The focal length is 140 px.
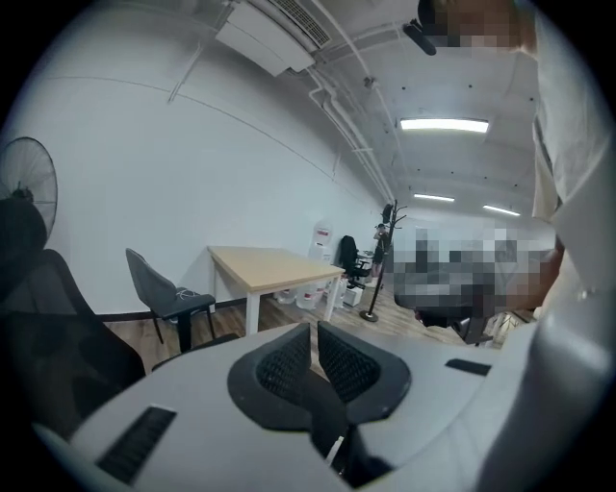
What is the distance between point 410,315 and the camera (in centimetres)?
215.9

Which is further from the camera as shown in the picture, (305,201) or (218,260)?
(305,201)

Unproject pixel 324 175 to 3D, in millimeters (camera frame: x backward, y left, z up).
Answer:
(-2461, -263, 1321)

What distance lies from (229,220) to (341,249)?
2396 mm

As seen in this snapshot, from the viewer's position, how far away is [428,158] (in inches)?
114.73

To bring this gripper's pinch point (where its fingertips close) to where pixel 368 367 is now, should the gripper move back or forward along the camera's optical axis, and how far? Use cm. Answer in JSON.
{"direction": "back", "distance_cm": 4.9}

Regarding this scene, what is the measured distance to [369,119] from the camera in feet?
7.603

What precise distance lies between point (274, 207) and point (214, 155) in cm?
93.7

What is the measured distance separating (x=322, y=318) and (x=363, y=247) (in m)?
3.401

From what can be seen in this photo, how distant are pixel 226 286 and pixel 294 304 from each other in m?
0.980

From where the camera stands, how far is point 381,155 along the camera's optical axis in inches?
134.63

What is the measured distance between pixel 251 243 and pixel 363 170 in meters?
3.557

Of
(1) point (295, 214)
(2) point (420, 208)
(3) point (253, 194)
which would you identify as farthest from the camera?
(2) point (420, 208)

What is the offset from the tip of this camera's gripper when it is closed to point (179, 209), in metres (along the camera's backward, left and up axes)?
(-0.923, 1.193, 0.400)

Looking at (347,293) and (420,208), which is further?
(420,208)

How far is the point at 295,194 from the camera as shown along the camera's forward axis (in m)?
2.062

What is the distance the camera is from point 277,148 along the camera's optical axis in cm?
164.4

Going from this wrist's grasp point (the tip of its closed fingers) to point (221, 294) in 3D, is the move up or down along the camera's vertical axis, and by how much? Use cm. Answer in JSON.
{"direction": "down", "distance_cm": 48.5}

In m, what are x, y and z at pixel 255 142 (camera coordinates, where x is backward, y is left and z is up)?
(-1.411, 0.635, 1.228)

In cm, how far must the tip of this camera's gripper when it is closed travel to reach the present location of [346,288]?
223.2

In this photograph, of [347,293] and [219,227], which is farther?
[347,293]

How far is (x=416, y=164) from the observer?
3433 millimetres

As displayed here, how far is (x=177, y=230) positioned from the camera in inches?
41.56

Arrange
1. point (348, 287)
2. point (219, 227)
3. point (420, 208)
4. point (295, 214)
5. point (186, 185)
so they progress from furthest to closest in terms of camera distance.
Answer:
point (420, 208)
point (348, 287)
point (295, 214)
point (219, 227)
point (186, 185)

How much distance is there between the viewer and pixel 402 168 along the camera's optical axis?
3.841 m

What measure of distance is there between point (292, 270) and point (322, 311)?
1198 mm

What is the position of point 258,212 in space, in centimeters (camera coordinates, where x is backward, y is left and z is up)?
(-168.6, 63.1, 43.0)
